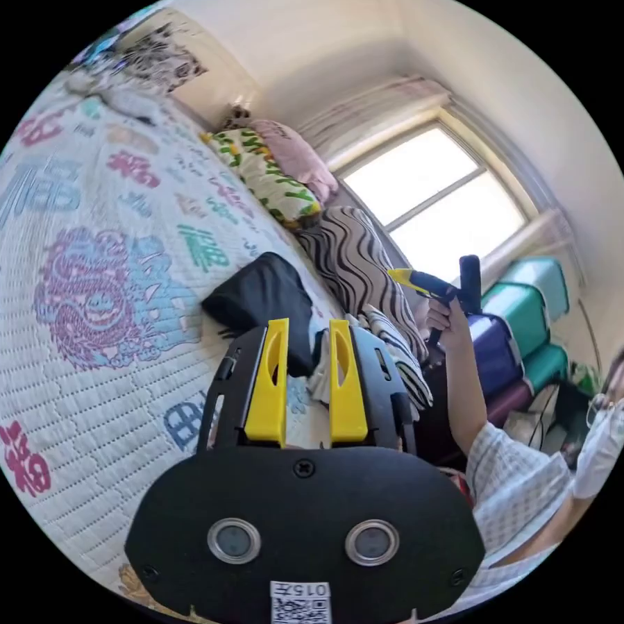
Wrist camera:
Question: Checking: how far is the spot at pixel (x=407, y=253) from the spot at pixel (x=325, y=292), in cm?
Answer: It's about 112.4 centimeters.

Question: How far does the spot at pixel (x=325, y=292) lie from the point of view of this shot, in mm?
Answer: Roughly 1072 millimeters.

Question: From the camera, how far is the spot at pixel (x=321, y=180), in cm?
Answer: Depth: 131.0 centimeters.

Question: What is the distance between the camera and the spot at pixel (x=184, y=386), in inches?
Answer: About 6.7 inches.

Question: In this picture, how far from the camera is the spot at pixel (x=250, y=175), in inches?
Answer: I'd estimate 40.7 inches.

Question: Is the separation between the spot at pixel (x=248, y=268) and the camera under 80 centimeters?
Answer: yes

